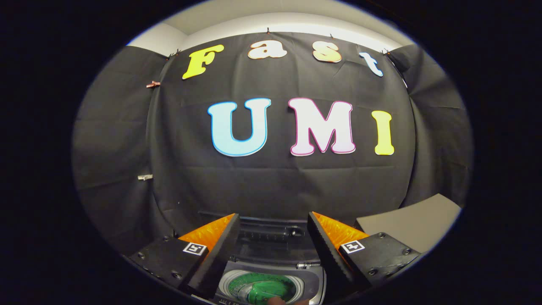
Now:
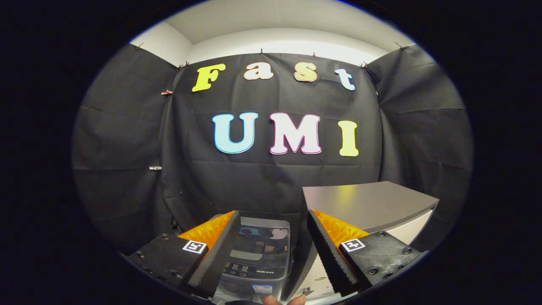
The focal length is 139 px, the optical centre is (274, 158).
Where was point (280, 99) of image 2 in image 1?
[299, 81]
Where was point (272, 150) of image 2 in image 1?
[294, 150]
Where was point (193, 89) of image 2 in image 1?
[183, 76]
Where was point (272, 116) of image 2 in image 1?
[290, 102]
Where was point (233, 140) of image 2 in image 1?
[238, 137]
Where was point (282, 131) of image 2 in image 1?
[306, 124]
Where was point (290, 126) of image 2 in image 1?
[316, 115]
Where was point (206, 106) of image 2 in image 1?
[200, 95]
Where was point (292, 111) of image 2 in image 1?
[317, 96]
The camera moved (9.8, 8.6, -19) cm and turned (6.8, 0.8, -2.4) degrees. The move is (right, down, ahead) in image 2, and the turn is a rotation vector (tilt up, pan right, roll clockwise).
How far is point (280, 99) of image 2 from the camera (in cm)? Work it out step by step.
Same point in image 1: (299, 81)
Lens distortion: too large to triangulate
Depth ~ 88.7 cm
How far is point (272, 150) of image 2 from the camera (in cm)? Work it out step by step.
Same point in image 1: (294, 150)
Lens distortion: small
Corrected for the turn = (294, 150) rotated by (-6.8, -0.8, 2.4) degrees = (292, 167)
Shift in x = 292 - 272 = 20 px
Pixels from centre = 292 - 274 = 18 px
Depth = (focal length * move right - pixels from centre * move ahead) / shift = (139 * 9.8 - 18 * (-19)) / 20 = (1362.2 - (-342)) / 20 = 1704.2 / 20 = 85.2 cm
